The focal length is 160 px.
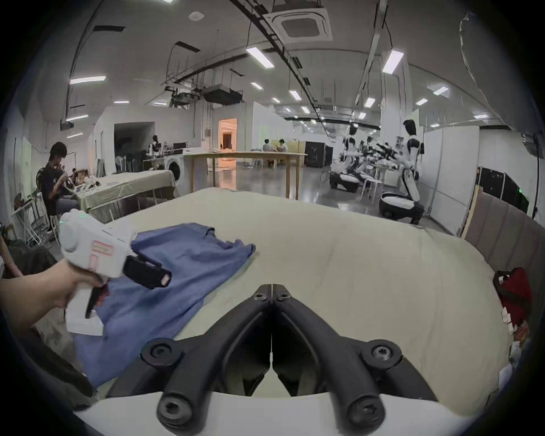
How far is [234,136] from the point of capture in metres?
6.92

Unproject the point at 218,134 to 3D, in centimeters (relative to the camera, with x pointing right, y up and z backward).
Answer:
(-264.5, 412.8, -694.9)

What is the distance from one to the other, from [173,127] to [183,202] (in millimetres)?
7483

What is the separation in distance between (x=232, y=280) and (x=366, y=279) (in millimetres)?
350

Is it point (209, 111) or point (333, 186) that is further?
point (209, 111)

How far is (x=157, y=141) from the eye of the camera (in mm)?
4348

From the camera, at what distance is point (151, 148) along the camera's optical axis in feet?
14.06

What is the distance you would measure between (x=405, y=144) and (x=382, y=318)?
2477mm

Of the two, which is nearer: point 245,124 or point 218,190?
point 218,190

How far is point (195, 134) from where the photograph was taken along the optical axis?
6.64 m

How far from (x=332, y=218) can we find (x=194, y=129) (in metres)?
8.37

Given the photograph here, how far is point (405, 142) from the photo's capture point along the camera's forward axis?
159.5cm

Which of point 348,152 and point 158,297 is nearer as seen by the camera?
point 158,297

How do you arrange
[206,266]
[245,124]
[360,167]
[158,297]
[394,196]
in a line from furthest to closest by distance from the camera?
[245,124]
[360,167]
[394,196]
[206,266]
[158,297]

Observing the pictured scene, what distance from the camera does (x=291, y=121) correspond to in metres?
7.15

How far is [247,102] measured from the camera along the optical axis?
591.2cm

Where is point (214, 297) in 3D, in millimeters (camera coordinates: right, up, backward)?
(-126, -174, -309)

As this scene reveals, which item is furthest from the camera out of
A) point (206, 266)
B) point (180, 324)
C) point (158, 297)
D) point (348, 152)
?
point (348, 152)

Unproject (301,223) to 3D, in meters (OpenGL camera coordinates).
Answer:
(0.129, -0.022, -0.700)

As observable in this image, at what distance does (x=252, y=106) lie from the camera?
588.8cm

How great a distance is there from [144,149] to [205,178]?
5166mm

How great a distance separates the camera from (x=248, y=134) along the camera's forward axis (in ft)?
21.19

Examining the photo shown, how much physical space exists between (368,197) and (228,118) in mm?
6915
